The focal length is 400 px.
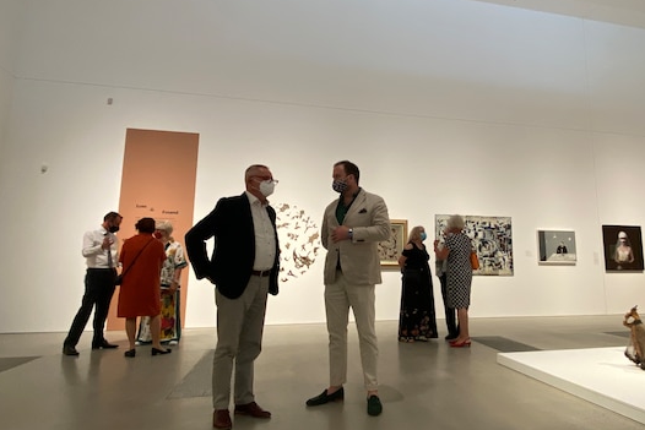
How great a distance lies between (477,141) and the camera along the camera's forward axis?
774 centimetres

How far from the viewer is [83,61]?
7.55m

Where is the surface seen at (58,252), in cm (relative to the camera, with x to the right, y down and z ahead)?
(-388, 58, 698)

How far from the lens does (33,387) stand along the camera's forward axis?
3.53 metres

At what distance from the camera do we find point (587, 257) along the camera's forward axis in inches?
289

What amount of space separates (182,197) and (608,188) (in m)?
8.51

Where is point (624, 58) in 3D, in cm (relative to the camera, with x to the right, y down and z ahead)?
(731, -380, 836)

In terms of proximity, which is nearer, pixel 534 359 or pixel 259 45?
pixel 534 359

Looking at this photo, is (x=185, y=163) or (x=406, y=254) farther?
(x=185, y=163)

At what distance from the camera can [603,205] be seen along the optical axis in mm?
7588

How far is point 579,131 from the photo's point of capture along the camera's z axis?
7.91 m

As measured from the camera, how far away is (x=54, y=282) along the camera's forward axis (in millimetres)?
6900

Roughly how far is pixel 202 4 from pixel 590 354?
8.40 m

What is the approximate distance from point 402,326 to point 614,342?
271cm

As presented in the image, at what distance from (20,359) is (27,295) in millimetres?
2552

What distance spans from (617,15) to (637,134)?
2837 millimetres

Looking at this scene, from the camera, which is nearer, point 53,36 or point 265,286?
point 265,286

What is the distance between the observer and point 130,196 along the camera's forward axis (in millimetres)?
7100

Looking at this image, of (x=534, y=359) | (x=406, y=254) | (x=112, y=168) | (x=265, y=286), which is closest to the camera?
(x=265, y=286)

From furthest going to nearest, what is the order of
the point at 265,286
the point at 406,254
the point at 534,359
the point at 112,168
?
the point at 112,168 > the point at 406,254 > the point at 534,359 > the point at 265,286

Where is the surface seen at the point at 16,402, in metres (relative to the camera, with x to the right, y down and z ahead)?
(-1.99, 1.27, 3.14)

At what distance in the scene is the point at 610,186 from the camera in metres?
7.67

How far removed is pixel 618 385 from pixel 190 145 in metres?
6.85
